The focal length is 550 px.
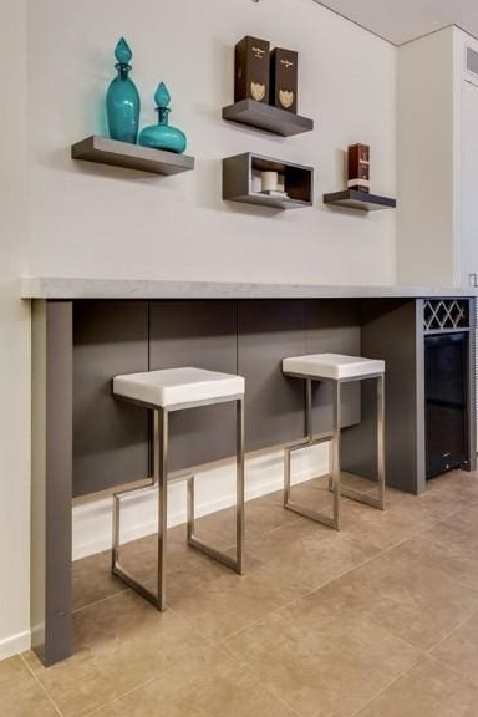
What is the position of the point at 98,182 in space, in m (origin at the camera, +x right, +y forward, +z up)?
(-0.57, 2.24, 0.72)

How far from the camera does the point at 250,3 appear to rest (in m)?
2.74

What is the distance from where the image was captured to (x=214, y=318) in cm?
246

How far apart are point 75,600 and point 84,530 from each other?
0.36 metres

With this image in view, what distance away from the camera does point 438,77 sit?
333 cm

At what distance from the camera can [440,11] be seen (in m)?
3.13

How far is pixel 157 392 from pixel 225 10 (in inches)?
78.0

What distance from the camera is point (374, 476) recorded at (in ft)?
10.3

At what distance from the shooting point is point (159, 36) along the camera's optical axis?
2.39 m

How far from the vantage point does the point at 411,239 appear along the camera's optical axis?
11.7 feet

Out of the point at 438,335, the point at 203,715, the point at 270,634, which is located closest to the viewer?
the point at 203,715

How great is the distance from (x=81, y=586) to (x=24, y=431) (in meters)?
0.73

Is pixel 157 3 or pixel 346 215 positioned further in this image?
pixel 346 215

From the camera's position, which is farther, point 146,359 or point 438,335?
point 438,335

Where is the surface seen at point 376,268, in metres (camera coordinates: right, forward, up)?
(0.90, 3.56, 0.59)

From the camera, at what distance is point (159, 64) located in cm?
240

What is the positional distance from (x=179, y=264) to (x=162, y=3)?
1155 mm

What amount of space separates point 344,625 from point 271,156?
2.18 meters

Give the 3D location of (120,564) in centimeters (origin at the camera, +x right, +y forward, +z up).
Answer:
(-47, 224, -81)

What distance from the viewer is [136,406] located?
2.12 meters

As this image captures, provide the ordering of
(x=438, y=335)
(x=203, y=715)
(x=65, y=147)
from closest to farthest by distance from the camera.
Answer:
(x=203, y=715)
(x=65, y=147)
(x=438, y=335)

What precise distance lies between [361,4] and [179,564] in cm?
313

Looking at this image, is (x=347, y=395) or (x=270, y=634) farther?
(x=347, y=395)
